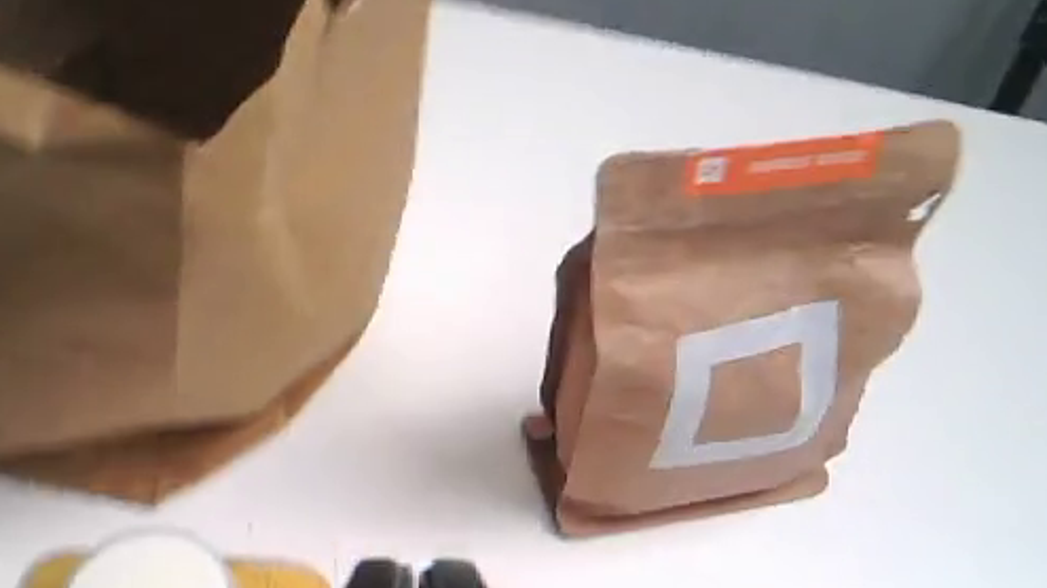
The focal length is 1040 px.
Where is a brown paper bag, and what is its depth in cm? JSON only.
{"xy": [737, 292], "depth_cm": 36.0}
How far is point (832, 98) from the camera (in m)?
0.615
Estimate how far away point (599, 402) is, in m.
0.367
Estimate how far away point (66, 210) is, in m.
0.266
